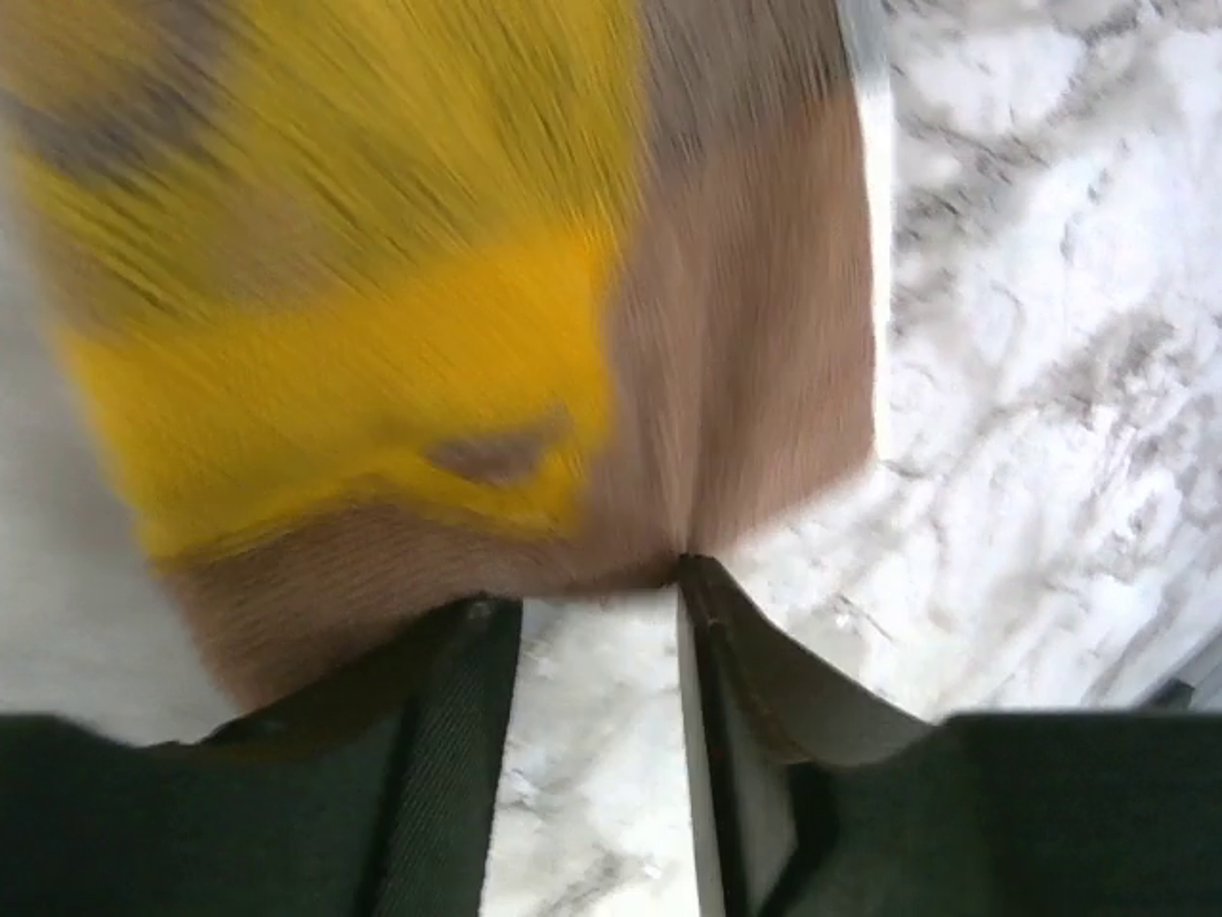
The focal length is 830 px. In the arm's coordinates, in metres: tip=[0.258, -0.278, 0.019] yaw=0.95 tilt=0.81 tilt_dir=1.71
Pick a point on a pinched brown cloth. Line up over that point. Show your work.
Pinched brown cloth: at (464, 249)
Going straight down, the gripper lands at: (593, 569)
Offset right in the picture ≈ -0.021 m
Offset up in the picture ≈ 0.057 m
Picture right, in the arm's axes = (cos(yaw), sin(yaw)) = (cos(0.95), sin(0.95)) = (0.582, 0.813)
Picture up, in the arm's axes = (-sin(yaw), cos(yaw)) = (-0.813, 0.582)
Move = offset right × picture right + offset up × picture up = -0.021 × (0.582, 0.813) + 0.057 × (-0.813, 0.582) = (-0.059, 0.016) m
Target = tip + move = (0.258, -0.278) + (-0.059, 0.016) = (0.199, -0.262) m
Distance to move = √((-0.059)² + 0.016²) = 0.061 m
Lined up before moving (within 0.02 m)? 0.061 ≥ 0.02, so no
